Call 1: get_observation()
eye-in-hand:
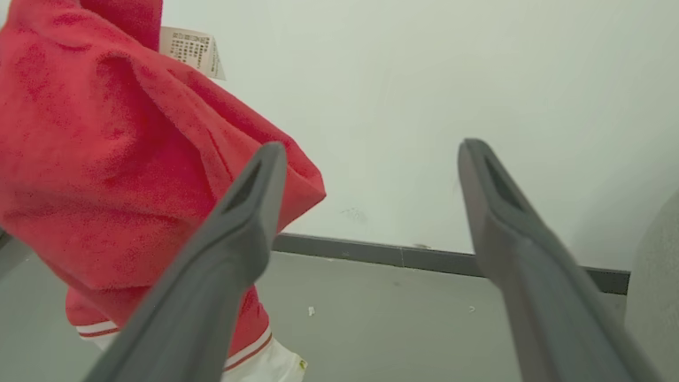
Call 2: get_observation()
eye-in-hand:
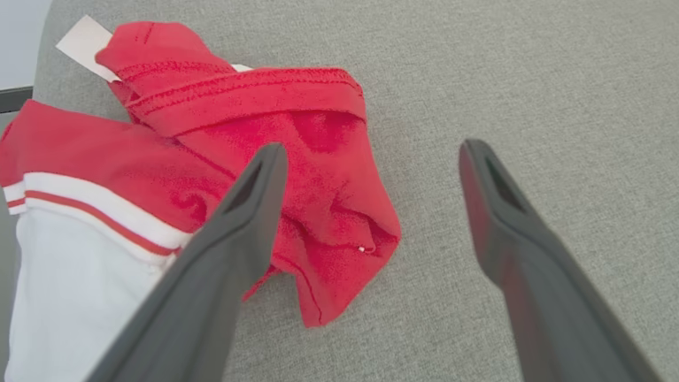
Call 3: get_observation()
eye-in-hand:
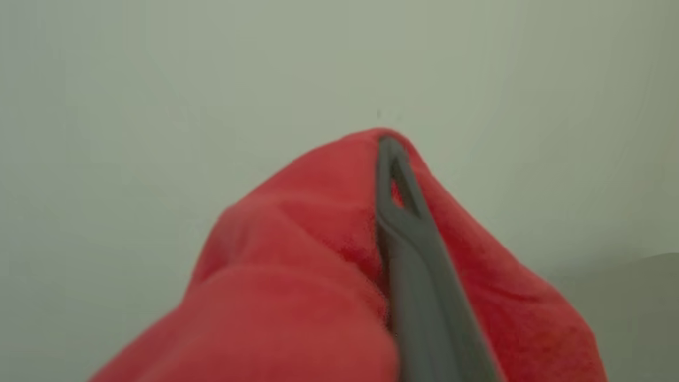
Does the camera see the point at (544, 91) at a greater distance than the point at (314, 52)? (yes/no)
Yes.
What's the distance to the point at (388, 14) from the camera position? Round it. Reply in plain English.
The distance between the lens and the point at (388, 14) is 46 centimeters.
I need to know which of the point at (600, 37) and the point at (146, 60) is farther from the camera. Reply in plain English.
Between the point at (600, 37) and the point at (146, 60), the one lying at greater depth is the point at (600, 37).
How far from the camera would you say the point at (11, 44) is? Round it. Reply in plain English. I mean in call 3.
The point at (11, 44) is at a depth of 35 centimeters.
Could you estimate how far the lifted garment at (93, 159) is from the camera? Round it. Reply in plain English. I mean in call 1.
The lifted garment at (93, 159) appears at a camera distance of 13 centimeters.
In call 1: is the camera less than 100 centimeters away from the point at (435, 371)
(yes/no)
Yes.
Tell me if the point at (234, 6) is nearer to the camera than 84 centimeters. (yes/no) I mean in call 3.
Yes.
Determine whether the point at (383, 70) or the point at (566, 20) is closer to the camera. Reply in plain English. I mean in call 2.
Of the point at (383, 70) and the point at (566, 20), the one in front from the camera's view is the point at (383, 70).
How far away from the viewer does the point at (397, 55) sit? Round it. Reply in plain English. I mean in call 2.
From where the picture was taken, the point at (397, 55) is about 30 centimeters away.
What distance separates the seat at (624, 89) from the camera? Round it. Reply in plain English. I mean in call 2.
The seat at (624, 89) sits 32 centimeters from the camera.
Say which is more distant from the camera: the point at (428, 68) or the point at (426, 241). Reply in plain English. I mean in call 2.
Comparing how far the point at (428, 68) and the point at (426, 241) are from the camera, the farther is the point at (428, 68).
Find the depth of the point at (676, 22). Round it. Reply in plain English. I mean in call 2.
The depth of the point at (676, 22) is 37 centimeters.
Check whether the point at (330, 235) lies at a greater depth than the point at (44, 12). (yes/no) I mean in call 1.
Yes.
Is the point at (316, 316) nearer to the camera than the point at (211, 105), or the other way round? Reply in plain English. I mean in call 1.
When the point at (211, 105) and the point at (316, 316) are compared by distance to the camera, the closer is the point at (211, 105).
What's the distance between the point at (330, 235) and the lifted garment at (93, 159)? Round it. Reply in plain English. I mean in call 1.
Straight-line distance, the point at (330, 235) to the lifted garment at (93, 159): 63 centimeters.
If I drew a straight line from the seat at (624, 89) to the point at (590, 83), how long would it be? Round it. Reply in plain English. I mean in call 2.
The 3D distance between the seat at (624, 89) and the point at (590, 83) comes to 3 centimeters.
